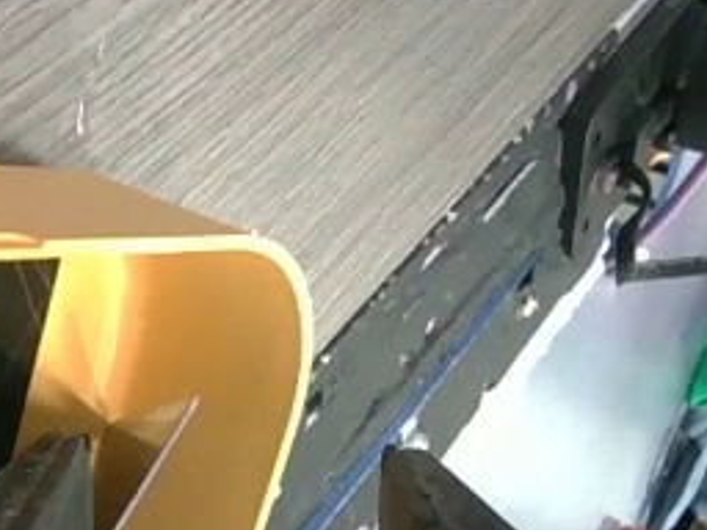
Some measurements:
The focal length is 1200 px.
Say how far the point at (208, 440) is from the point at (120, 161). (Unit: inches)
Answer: 2.1 inches
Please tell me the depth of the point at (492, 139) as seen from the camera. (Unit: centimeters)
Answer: 37.9 centimeters
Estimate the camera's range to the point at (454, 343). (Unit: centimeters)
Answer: 40.7 centimeters
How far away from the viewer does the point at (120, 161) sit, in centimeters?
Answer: 21.6 centimeters
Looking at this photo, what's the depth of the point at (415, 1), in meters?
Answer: 0.298 meters
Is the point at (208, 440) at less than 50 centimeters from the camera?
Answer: yes
